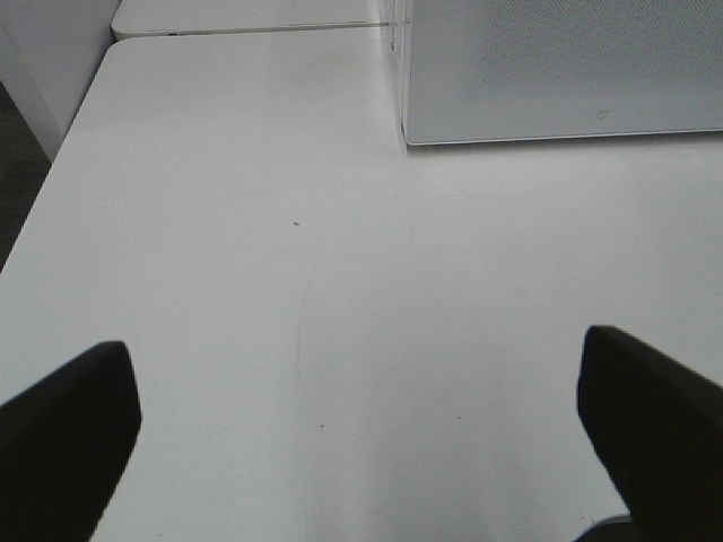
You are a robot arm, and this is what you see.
Input: If I want the jaws centered on the microwave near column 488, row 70 vertically in the wrist view, how far up or down do I go? Reply in plain English.
Output: Moving 43 mm up aligns it.
Input: How deep is the microwave relative to the fingertips, in the gripper's pointing direction? Reply in plain English.
Output: Roughly 399 mm.
Input: What lateral correction lines the TCP up with the microwave? Reply in plain English.
Output: Estimate: 116 mm to the right.
